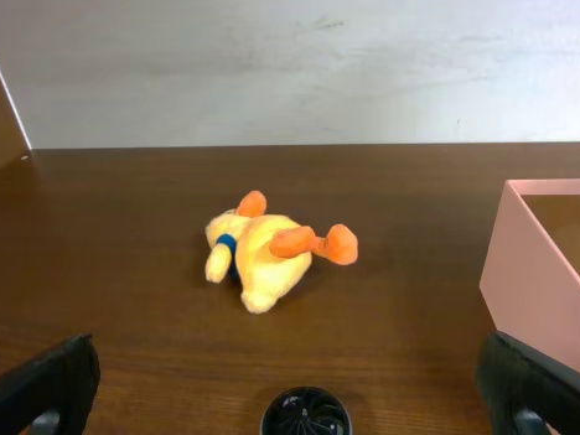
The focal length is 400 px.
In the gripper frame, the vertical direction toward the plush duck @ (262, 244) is down.
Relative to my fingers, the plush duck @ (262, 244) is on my left.
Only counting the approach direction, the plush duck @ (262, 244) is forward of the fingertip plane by 20.4 cm.
